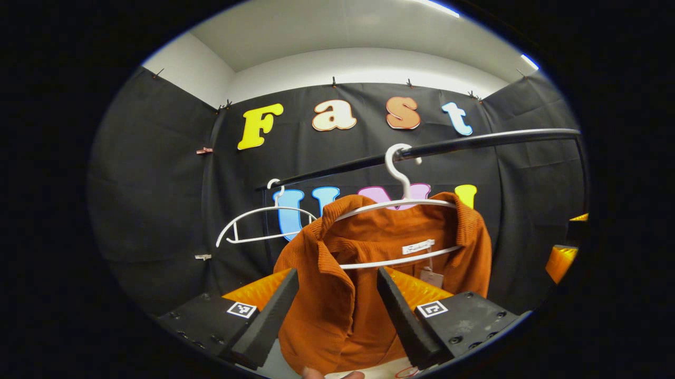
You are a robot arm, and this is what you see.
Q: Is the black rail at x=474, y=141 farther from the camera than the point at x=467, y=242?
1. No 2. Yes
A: 1
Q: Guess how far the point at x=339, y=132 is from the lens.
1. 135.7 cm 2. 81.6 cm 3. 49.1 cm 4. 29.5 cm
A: 2
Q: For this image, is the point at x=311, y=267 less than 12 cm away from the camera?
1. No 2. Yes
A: 1
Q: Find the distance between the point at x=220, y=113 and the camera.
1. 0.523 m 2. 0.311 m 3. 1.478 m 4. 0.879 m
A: 4
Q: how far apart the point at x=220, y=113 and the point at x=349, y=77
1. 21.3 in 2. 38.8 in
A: 2
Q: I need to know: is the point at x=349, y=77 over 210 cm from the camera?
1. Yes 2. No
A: 2
